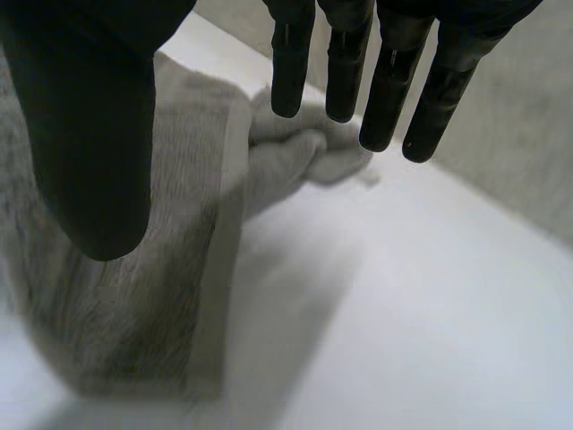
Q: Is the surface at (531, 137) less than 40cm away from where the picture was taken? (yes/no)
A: No
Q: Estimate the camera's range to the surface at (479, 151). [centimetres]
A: 59.7cm
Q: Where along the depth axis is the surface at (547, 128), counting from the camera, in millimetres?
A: 543mm
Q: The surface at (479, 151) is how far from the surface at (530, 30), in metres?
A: 0.186m
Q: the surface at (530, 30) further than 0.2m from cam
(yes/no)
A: Yes
